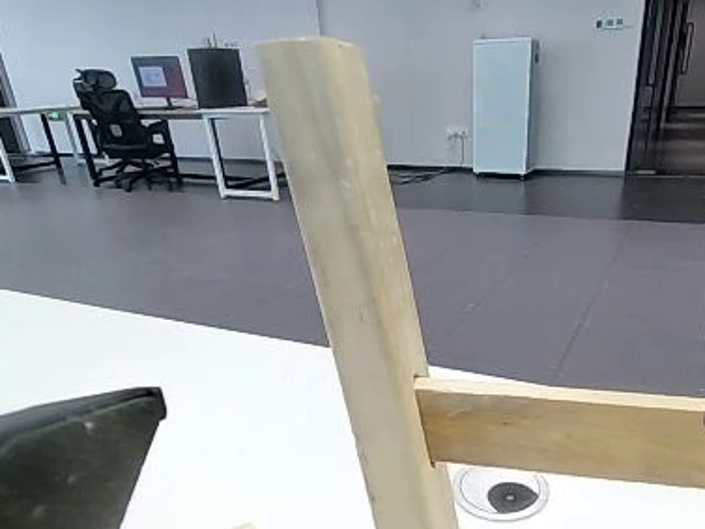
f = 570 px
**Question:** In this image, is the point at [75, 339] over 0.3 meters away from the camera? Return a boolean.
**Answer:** True

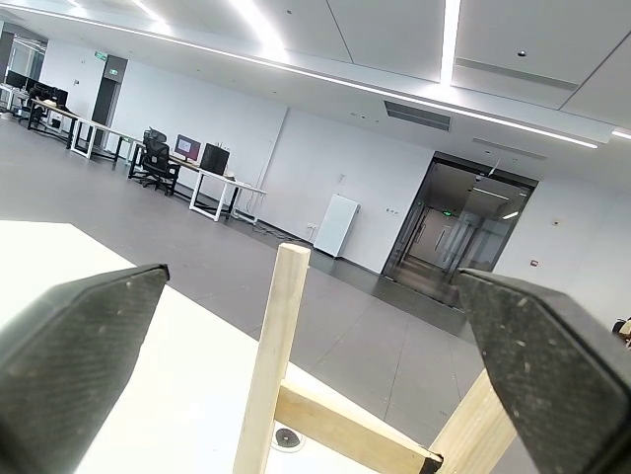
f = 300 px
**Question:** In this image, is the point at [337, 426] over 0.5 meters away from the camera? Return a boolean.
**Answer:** False

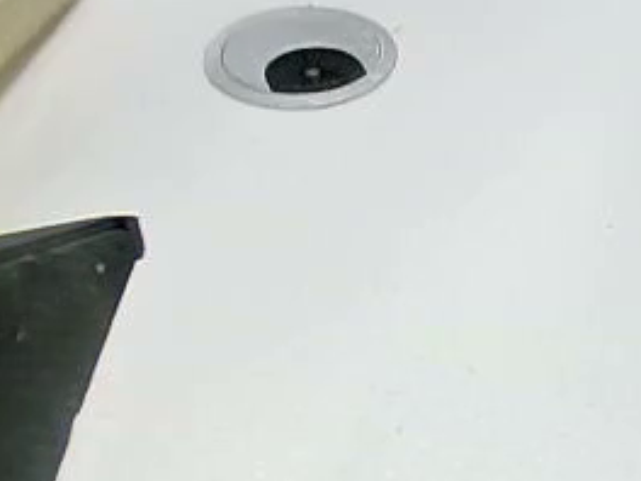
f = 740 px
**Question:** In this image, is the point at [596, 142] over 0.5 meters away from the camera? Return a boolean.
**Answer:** False

